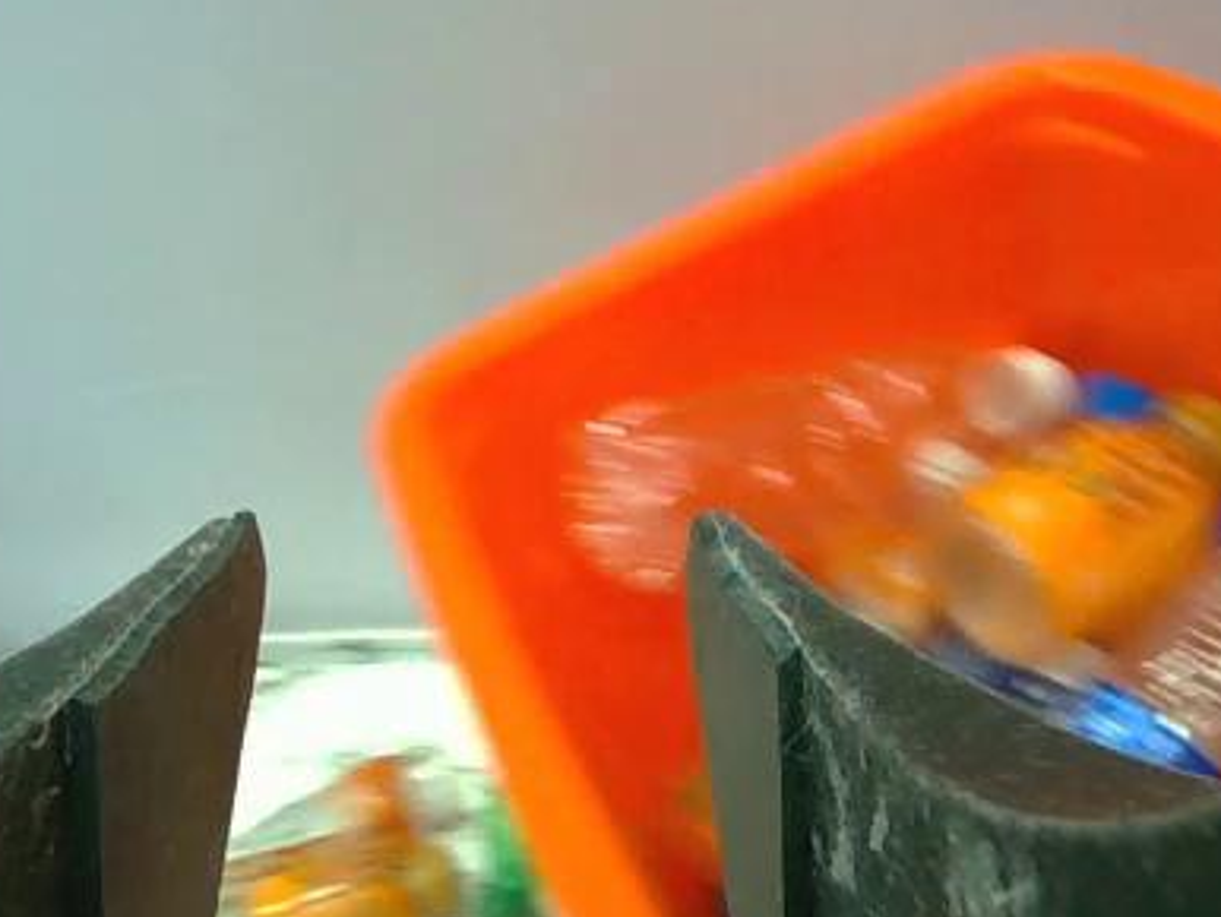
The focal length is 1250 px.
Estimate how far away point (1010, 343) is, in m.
0.51
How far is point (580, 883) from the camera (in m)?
0.27
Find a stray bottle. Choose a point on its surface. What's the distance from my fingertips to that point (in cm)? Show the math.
Where the fingertips would meet: at (470, 542), depth ≈ 14.9 cm
Stray bottle: at (1061, 551), depth ≈ 39.6 cm
Forward = object depth − fingertip depth = 39.6 − 14.9 = 24.7 cm
Right of the fingertips ≈ 18.0 cm
Down from the fingertips ≈ 3.6 cm
Distance = √(forward² + right² + down²) = √(24.7² + 18.0² + 3.6²) = 30.8 cm
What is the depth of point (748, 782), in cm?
10.9
